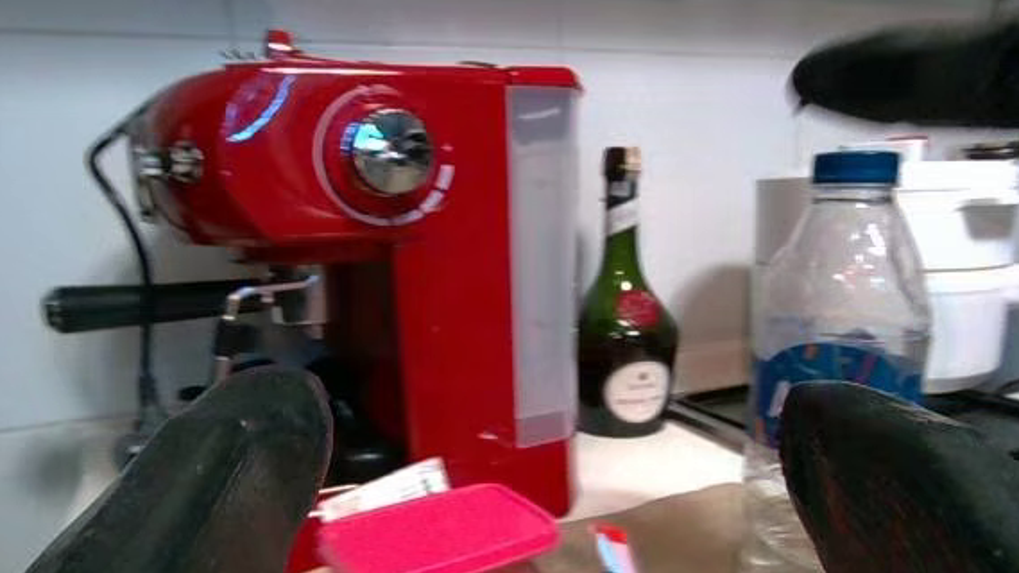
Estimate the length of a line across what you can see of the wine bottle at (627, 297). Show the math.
Physical span ≈ 23.2 cm
Endpoints: (627, 149), (627, 437)
Span in the image = 437 - 149 = 288 px
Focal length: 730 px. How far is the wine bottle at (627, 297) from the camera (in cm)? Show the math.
Depth = focal length · physical span / span in the image = 730 · 23.2 / 288 = 58.8 cm
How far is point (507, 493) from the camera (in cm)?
32.9
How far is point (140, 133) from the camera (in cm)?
40.5
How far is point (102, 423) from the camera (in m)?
0.557
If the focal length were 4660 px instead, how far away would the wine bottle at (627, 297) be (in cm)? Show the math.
Depth = focal length · physical span / span in the image = 4660 · 23.2 / 288 = 375.4 cm
